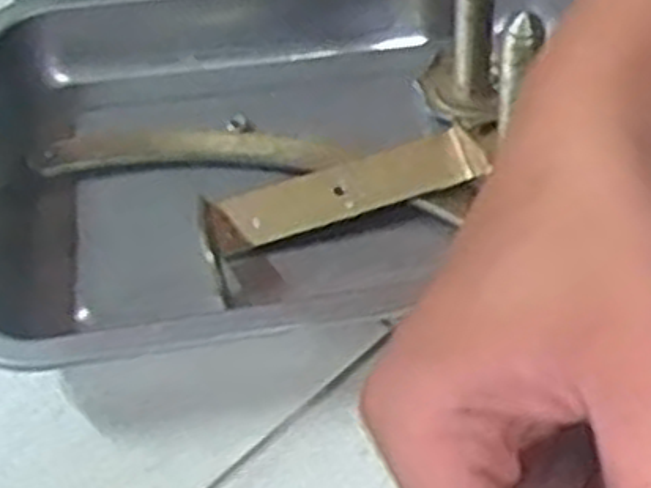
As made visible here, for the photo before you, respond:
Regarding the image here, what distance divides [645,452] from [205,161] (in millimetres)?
360

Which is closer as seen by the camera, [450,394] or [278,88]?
[450,394]

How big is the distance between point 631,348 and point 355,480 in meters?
0.250

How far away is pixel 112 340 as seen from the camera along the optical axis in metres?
0.438

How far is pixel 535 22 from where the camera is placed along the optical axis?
0.450 m

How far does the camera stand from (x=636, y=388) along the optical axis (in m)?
0.221

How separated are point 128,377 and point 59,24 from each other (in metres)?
0.197

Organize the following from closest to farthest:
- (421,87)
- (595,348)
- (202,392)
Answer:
(595,348), (202,392), (421,87)

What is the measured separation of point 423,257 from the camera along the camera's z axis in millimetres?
510

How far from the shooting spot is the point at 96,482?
1.508ft

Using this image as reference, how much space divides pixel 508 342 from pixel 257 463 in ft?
0.828

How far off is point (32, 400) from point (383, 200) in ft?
0.595

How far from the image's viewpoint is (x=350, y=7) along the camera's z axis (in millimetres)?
570

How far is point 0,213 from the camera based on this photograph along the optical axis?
1.773 feet

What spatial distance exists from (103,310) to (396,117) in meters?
0.180

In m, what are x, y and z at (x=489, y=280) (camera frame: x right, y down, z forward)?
(0.035, 0.008, 0.231)

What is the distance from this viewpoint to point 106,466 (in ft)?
1.517

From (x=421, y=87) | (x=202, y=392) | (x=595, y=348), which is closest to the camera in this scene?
(x=595, y=348)

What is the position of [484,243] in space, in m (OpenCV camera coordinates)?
(0.035, 0.000, 0.237)

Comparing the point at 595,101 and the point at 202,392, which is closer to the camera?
the point at 595,101

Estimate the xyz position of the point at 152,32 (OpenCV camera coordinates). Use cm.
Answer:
(-9.0, -11.1, 56.3)

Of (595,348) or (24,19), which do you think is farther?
(24,19)

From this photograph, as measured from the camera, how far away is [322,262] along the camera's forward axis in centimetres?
51.5
